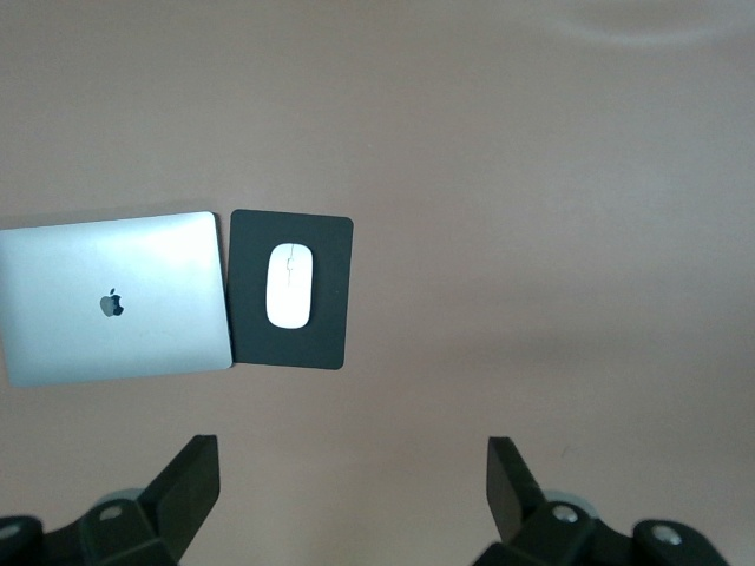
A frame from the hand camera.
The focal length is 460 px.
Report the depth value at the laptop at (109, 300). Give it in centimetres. 60.2cm, roughly.
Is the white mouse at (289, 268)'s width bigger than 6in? no
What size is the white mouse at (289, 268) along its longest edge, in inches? Maybe 4.5in.
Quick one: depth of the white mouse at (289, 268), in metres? Maybe 0.604m.
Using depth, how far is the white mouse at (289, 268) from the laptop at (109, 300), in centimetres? Roughly 24.4cm in a straight line.
